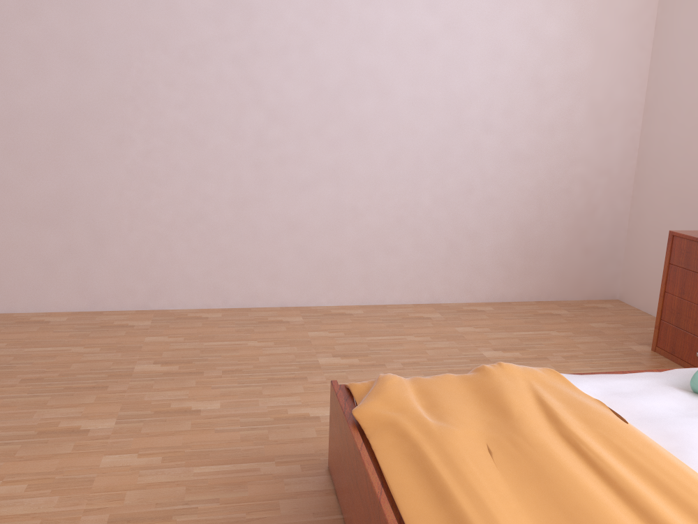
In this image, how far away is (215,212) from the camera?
3.46m

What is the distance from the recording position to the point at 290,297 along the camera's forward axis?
366cm

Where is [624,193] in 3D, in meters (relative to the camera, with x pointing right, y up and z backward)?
(1.75, 0.43, -3.93)

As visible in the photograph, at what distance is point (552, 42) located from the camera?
3620 mm

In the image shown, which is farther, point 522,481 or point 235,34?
point 235,34

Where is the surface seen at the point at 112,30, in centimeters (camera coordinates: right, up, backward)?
(-121, 118, -316)

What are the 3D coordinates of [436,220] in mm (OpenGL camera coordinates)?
(527, 250, -3728)

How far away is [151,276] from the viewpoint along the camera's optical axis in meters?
3.48

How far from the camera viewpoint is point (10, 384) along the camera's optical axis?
98.5 inches

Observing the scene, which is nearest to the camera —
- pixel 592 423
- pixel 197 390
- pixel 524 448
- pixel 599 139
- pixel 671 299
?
pixel 524 448

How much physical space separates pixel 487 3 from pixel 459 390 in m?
2.52

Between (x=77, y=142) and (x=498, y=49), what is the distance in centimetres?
238

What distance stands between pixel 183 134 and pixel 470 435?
2.42 m

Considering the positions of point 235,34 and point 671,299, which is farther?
point 235,34

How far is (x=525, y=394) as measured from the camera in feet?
5.86

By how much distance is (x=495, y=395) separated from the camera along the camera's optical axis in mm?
1766

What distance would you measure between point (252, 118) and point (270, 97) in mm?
151

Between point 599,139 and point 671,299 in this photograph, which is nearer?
point 671,299

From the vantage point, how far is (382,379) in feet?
6.10

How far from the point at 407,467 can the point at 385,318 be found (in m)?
2.10

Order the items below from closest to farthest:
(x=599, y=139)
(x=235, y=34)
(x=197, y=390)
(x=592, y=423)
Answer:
1. (x=592, y=423)
2. (x=197, y=390)
3. (x=235, y=34)
4. (x=599, y=139)

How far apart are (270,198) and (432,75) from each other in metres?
1.16

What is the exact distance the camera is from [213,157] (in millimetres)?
3396
